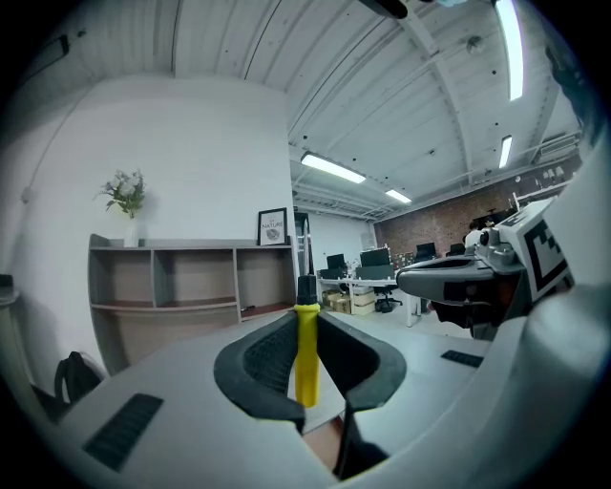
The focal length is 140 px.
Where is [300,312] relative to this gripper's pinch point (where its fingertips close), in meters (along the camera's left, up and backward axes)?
(0.012, 0.000, 0.007)

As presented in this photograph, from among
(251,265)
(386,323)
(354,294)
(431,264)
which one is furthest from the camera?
(354,294)

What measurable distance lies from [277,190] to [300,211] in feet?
11.101

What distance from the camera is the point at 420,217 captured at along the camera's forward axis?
422.7cm

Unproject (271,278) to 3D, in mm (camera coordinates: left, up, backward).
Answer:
(176, -185, -718)

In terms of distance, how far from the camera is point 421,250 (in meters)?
3.760

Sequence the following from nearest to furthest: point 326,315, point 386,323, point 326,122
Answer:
point 326,315 < point 326,122 < point 386,323

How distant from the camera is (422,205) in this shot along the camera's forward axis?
413.2 centimetres

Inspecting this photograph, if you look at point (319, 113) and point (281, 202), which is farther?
point (319, 113)

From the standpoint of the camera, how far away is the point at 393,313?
2.526 m

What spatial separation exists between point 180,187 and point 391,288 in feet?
12.395

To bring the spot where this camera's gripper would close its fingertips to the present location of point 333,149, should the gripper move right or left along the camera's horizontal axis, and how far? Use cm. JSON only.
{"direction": "right", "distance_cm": 45.3}

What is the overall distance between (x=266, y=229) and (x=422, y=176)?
4.123 meters

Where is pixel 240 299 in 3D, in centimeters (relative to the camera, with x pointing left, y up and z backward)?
(30.9, -26.8, -61.8)

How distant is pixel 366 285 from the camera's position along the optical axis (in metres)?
2.665

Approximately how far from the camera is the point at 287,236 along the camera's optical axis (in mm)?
687

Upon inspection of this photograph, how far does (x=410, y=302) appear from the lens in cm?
193.7

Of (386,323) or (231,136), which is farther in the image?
(386,323)

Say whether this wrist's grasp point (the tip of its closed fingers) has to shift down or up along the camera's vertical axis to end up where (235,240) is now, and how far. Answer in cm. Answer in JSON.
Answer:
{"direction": "up", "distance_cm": 6.4}

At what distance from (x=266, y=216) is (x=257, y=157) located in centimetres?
41.6

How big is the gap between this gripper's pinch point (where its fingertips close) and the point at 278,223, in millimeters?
638

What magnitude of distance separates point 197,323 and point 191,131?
1.051 metres

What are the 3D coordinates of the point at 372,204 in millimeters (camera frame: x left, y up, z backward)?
(-2127, 1198, -4273)

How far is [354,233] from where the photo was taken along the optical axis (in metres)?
5.149

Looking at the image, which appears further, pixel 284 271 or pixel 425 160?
pixel 425 160

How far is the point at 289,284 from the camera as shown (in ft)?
2.290

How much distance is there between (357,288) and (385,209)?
11.109 ft
